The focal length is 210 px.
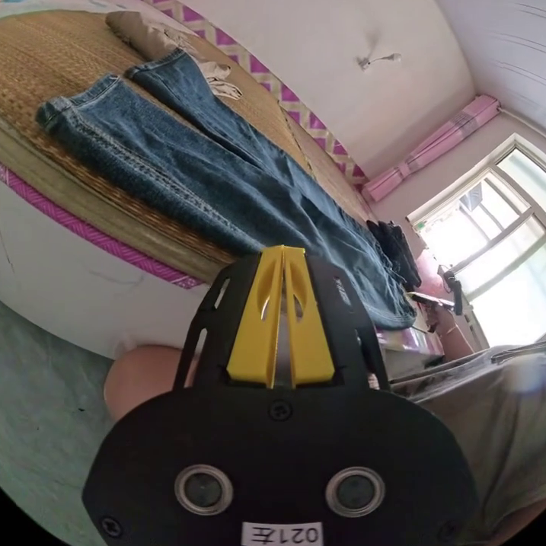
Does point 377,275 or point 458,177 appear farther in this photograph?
point 458,177

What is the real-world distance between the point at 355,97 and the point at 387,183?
1286 mm

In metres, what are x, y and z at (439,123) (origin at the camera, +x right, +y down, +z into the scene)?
(2.510, -2.182, 2.096)

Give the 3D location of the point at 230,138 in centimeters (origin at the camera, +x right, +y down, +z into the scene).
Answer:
(-10.3, -30.1, 42.4)

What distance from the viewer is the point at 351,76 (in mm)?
1752

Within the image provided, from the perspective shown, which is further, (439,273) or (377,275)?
(439,273)

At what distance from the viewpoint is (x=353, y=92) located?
1919 mm

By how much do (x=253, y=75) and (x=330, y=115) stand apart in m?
1.097

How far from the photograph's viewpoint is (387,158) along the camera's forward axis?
2660mm

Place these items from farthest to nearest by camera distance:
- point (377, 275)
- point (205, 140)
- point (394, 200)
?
point (394, 200)
point (377, 275)
point (205, 140)

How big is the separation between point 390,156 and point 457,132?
1.112 m

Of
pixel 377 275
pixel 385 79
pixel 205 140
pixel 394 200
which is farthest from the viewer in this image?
pixel 394 200

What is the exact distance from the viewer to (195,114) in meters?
0.349

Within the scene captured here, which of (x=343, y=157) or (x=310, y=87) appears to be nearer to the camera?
(x=310, y=87)

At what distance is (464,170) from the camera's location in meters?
1.896

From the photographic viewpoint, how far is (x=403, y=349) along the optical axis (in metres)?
0.668

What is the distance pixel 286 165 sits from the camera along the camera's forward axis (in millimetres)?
610

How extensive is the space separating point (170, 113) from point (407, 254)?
59.70 inches

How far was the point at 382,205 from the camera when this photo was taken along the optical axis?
9.141 feet

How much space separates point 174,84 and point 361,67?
8.890ft

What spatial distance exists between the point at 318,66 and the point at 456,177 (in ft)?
7.435

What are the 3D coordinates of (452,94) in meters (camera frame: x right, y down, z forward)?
(2.629, -2.521, 1.687)

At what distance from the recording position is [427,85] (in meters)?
1.687
